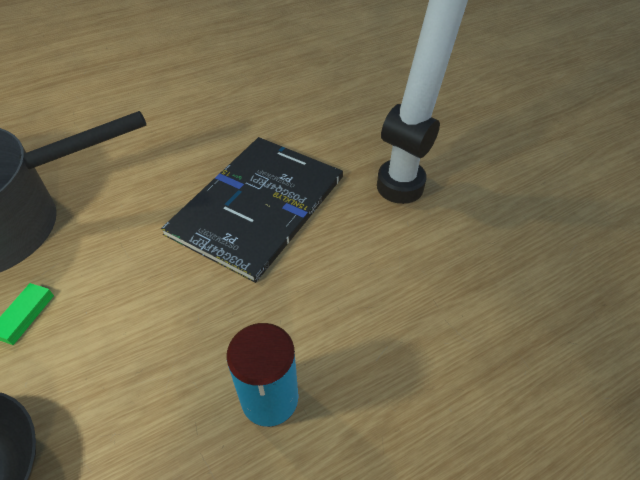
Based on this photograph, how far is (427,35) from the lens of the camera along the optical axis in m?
0.594

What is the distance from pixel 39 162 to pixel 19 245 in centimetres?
11.9

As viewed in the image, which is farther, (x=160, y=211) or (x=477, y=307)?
(x=160, y=211)

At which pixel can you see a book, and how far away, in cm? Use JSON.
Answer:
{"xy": [253, 207], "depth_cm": 73.4}

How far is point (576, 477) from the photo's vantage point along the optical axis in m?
0.506

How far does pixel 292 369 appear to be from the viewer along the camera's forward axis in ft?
1.541

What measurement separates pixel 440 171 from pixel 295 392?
0.463 metres

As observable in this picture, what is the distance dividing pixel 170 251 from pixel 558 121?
73.1 centimetres

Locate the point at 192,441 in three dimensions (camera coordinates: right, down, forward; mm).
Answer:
(-140, 221, 528)

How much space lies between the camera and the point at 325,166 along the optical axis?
2.603 feet

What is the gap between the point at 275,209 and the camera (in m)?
0.731

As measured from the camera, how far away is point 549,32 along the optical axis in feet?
3.645

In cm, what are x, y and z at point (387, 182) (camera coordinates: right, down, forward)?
(10.4, -8.9, 74.0)

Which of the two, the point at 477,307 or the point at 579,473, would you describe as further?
the point at 477,307

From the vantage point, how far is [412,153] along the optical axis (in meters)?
0.682

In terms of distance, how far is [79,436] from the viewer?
1.742 ft

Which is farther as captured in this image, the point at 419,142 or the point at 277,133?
the point at 277,133

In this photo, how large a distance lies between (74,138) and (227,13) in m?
0.660
